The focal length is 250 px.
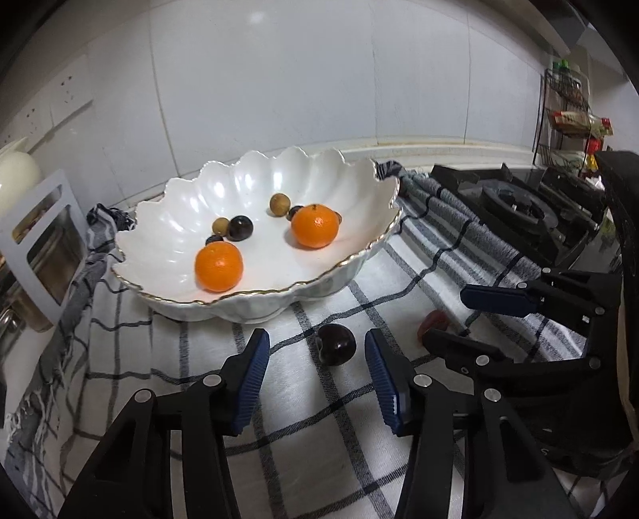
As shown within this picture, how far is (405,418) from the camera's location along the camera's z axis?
2.45 inches

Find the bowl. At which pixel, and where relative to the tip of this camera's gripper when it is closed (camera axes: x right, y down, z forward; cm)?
(168, 208), offset (-18.2, -11.2, 12.6)

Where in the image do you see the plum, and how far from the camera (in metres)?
(336, 344), 0.151 metres

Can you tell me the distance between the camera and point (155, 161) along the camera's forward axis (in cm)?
28.6

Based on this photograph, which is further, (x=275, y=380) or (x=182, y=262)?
(x=182, y=262)

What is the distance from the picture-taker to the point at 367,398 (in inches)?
5.53

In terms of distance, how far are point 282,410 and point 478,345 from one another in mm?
122

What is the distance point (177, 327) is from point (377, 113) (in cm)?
43.0

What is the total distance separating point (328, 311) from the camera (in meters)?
0.195

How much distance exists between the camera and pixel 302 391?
0.147 m

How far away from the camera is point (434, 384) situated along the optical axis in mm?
72

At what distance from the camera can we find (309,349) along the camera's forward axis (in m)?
0.171

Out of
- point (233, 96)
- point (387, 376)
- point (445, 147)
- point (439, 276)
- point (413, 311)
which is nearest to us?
point (387, 376)

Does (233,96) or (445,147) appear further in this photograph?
(445,147)

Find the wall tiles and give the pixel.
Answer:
(260,100)

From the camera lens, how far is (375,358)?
98mm

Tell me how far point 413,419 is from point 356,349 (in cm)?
10.8

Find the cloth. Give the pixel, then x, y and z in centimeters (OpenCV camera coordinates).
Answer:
(328, 419), at (0.7, 9.2, 13.2)

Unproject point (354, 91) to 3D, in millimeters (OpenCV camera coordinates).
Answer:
(62, -292, 318)

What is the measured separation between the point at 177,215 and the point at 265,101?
0.206 m

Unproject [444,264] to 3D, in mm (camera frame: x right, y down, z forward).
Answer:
(119, -6, 206)
